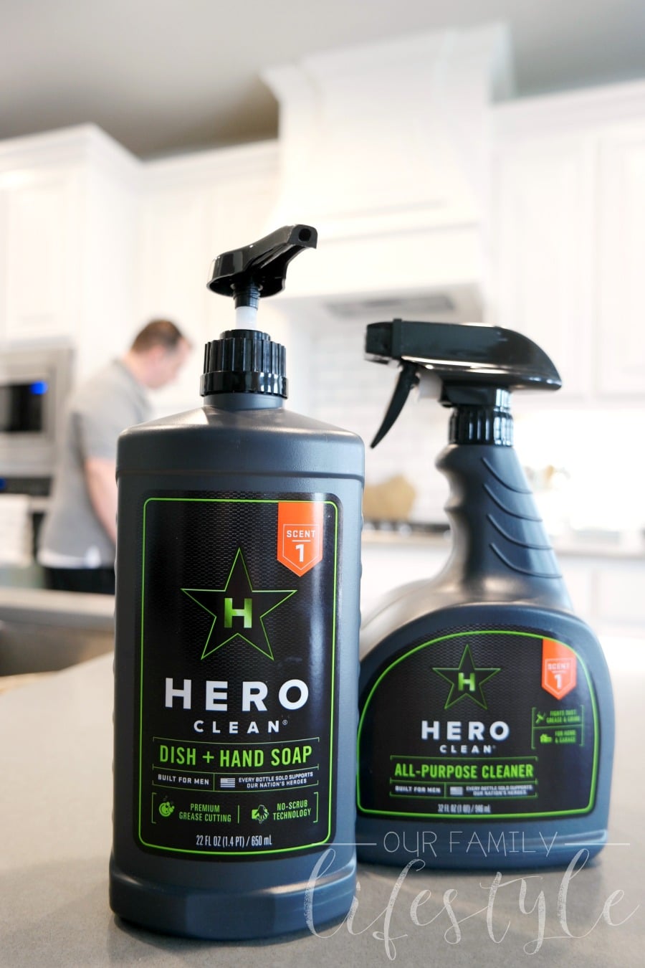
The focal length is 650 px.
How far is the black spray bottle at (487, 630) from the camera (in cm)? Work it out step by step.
Edge pixels: (494, 325), (480, 869)
Actual size ~ 28.2 cm
Size in the image = sqrt((494 - 480)**2 + (869 - 325)**2) = 544 px
Depth = focal length * actual size / size in the image = 650 * 28.2 / 544 = 33.7 cm
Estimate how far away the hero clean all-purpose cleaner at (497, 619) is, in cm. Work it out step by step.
Edge pixels: (487, 325), (484, 868)
Actual size ~ 28.1 cm
Size in the image = sqrt((487 - 484)**2 + (868 - 325)**2) = 543 px
Depth = focal length * actual size / size in the image = 650 * 28.1 / 543 = 33.6 cm
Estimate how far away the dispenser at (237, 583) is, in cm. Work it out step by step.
Edge pixels: (242, 248), (233, 940)
Actual size ~ 28.6 cm
Size in the image = sqrt((242 - 233)**2 + (940 - 248)**2) = 692 px
Depth = focal length * actual size / size in the image = 650 * 28.6 / 692 = 26.9 cm
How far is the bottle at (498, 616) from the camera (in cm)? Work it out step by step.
Edge pixels: (495, 328), (481, 870)
Actual size ~ 28.1 cm
Size in the image = sqrt((495 - 481)**2 + (870 - 328)**2) = 542 px
Depth = focal length * actual size / size in the image = 650 * 28.1 / 542 = 33.7 cm
